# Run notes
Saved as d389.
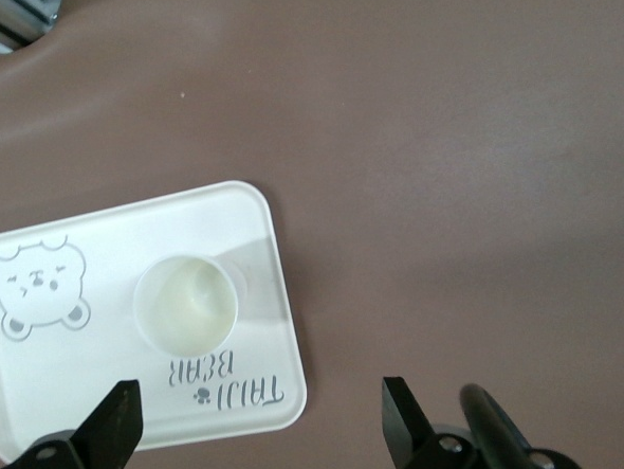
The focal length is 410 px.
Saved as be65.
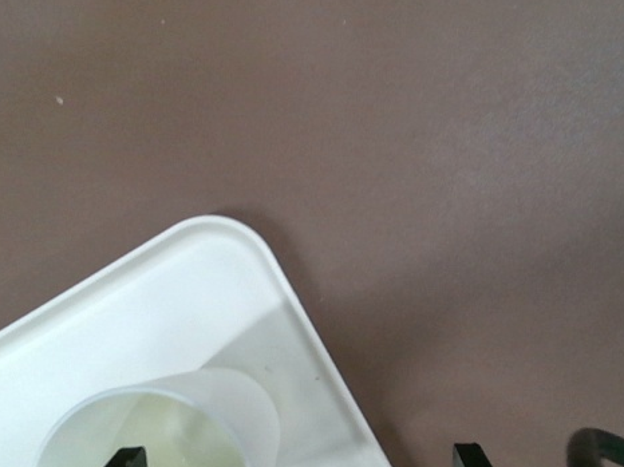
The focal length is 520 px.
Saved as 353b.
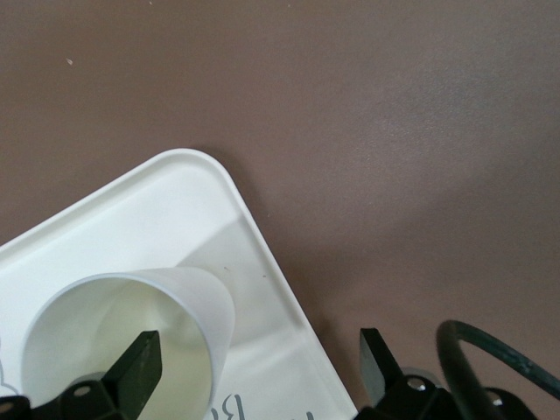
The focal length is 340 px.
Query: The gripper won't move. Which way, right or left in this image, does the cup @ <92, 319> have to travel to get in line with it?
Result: right
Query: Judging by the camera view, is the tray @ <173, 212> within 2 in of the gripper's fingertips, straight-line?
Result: no
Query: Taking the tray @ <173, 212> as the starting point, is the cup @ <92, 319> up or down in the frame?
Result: down
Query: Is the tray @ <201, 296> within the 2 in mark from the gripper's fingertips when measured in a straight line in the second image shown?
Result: no
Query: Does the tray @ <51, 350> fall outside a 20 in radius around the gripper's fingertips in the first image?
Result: no
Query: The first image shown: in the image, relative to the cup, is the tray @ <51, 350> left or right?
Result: left
